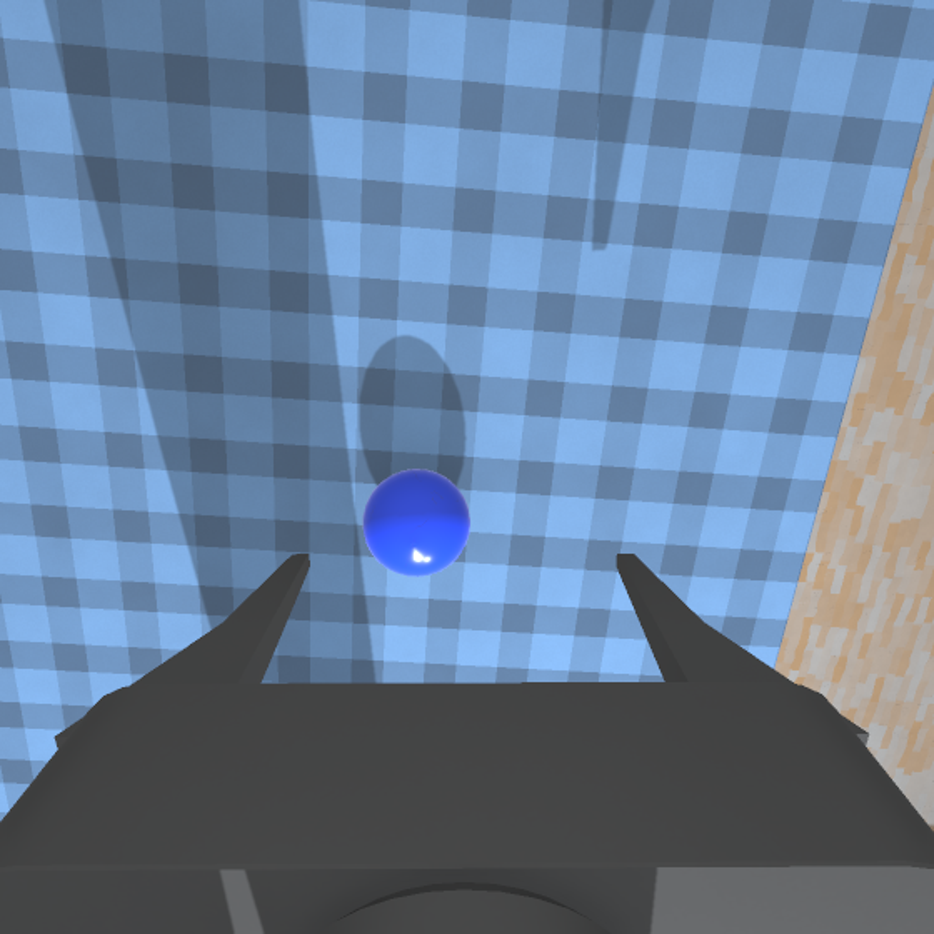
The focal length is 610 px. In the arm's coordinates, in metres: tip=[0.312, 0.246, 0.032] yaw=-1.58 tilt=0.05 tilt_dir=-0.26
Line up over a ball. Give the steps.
Ball: pixel (416, 522)
Going straight down, the gripper lands at: (462, 520)
Offset right in the picture ≈ -0.016 m
Offset up in the picture ≈ 0.003 m
Picture right, in the arm's axes = (cos(yaw), sin(yaw)) = (cos(-1.58), sin(-1.58)) = (-0.009, -1.000)
Picture up, in the arm's axes = (-sin(yaw), cos(yaw)) = (1.000, -0.009)
Move = offset right × picture right + offset up × picture up = -0.016 × (-0.009, -1.000) + 0.003 × (1.000, -0.009) = (0.003, 0.016) m
New position = tip + move = (0.312, 0.246) + (0.003, 0.016) = (0.315, 0.262) m
Distance to move = √(0.003² + 0.016²) = 0.016 m
Lined up to begin with (within 0.02 m)? 0.016 < 0.02, so yes
